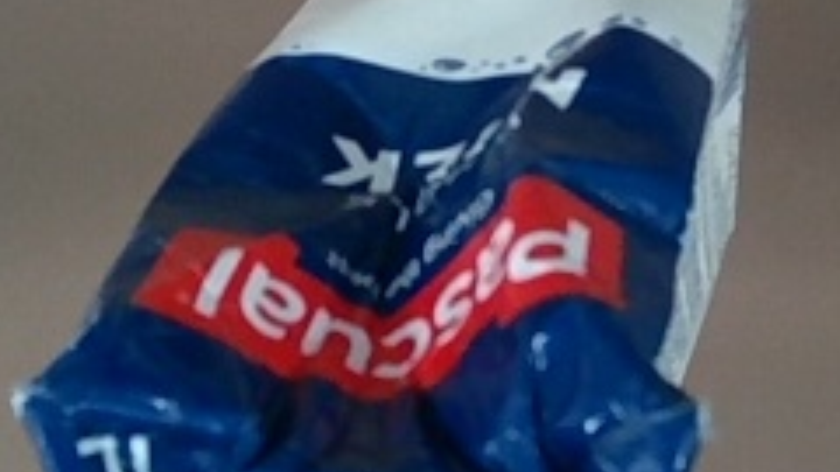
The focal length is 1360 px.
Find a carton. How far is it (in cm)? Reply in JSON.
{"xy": [418, 284], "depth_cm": 13.0}
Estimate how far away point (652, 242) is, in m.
0.129
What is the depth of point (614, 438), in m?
0.106
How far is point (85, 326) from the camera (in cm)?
11.5
